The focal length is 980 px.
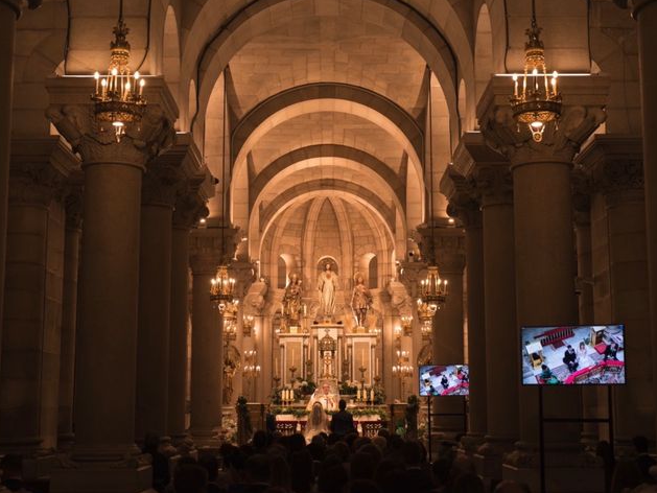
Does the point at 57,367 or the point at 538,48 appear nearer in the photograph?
the point at 538,48

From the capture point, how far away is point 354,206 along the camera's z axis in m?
52.8

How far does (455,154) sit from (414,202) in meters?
16.5

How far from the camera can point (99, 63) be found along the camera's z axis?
14976mm

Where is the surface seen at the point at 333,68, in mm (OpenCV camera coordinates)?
(156, -5313, 29354)

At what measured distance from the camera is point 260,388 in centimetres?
4916

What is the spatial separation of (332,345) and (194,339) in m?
25.2

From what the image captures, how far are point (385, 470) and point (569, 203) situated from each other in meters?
7.49

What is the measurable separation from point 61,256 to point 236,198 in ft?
55.6

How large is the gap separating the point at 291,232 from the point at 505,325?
37.4 metres

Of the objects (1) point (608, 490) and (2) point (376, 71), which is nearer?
(1) point (608, 490)

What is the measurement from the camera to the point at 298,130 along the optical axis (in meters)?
35.8

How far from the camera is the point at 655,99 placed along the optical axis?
935cm

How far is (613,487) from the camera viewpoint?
971cm

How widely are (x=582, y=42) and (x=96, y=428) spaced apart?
30.3 feet

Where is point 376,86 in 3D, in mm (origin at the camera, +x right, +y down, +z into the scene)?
(1450, -4839, 29700)

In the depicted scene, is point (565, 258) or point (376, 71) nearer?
point (565, 258)

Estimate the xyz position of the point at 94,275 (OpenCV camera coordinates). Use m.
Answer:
(-3.26, 0.40, 13.72)

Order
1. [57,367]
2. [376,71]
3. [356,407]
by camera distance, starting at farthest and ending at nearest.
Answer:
[356,407]
[376,71]
[57,367]

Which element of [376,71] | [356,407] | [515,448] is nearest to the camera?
[515,448]

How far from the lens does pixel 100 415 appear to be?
13.4 meters

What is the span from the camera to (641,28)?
9565 mm

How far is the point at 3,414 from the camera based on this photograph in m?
16.9
